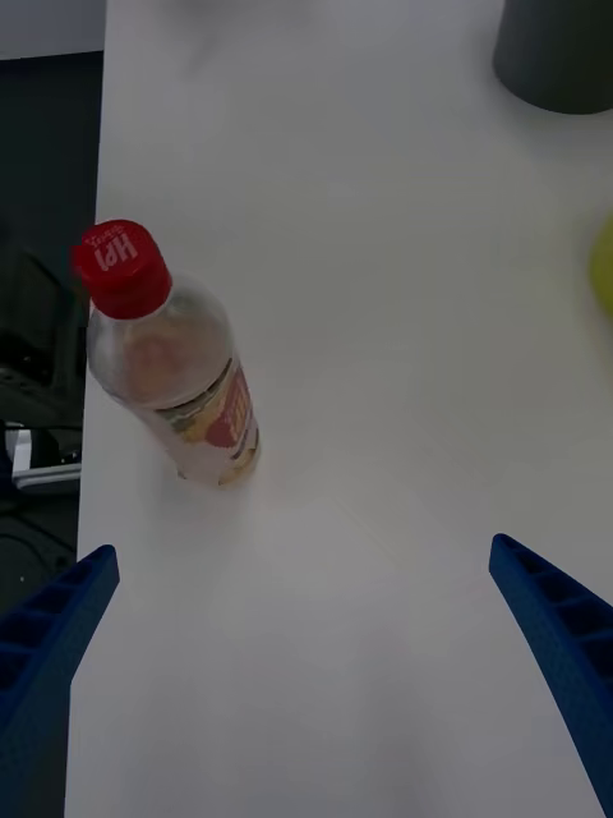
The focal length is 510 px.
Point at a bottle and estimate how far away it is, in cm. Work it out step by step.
Position in the image: (173, 372)
Endpoints: (115, 399), (218, 307)
Size in pixels = √((218 − 115)² + (399 − 307)²) = 138 px
Real size ≈ 6.1 cm
Distance from the camera = focal length × real size ÷ size in pixels = 510 × 6.1 ÷ 138 = 22.5 cm
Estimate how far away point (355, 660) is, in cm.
30.6
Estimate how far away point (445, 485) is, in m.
0.352
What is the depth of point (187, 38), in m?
0.557
